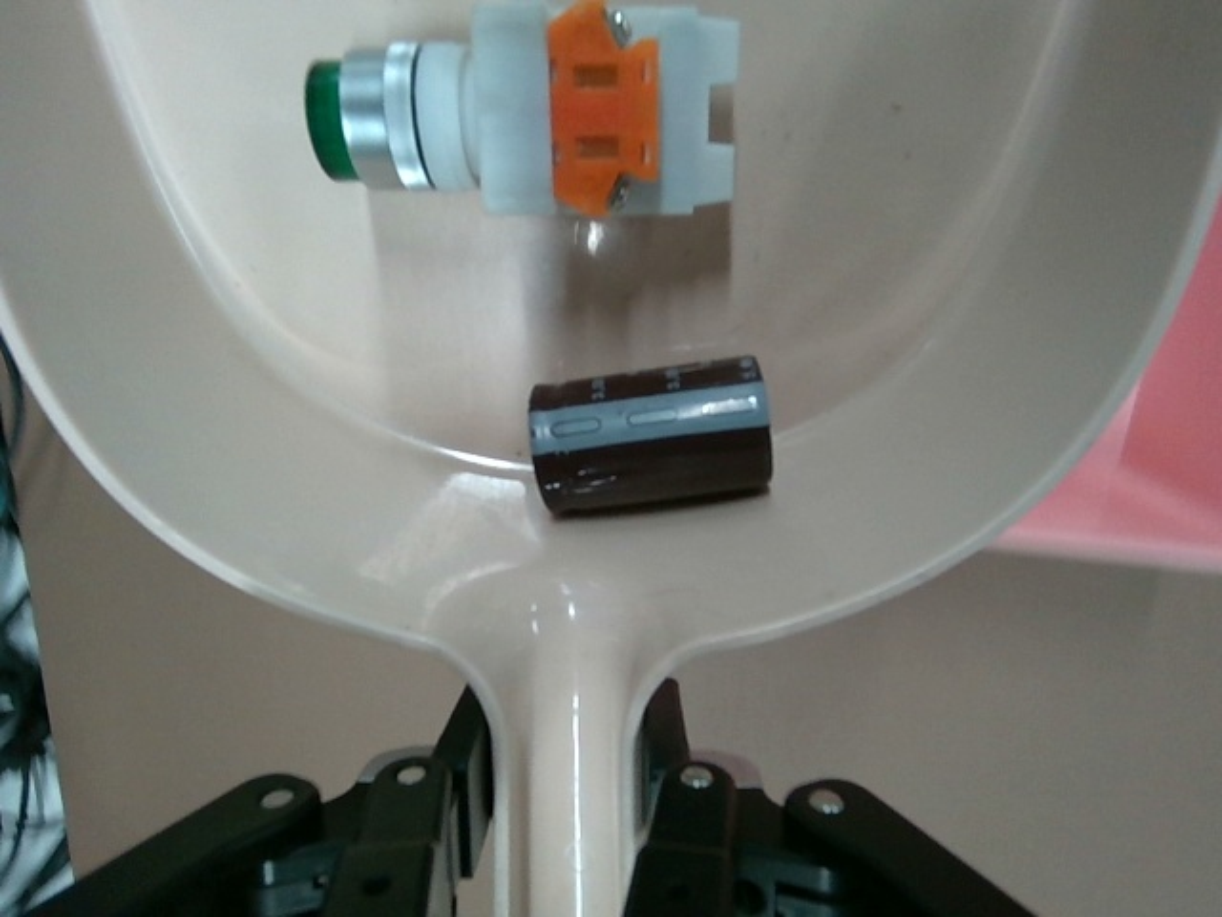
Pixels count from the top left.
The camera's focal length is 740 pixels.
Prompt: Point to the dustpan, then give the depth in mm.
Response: (x=230, y=442), 157 millimeters

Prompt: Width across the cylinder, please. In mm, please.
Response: 31 millimeters

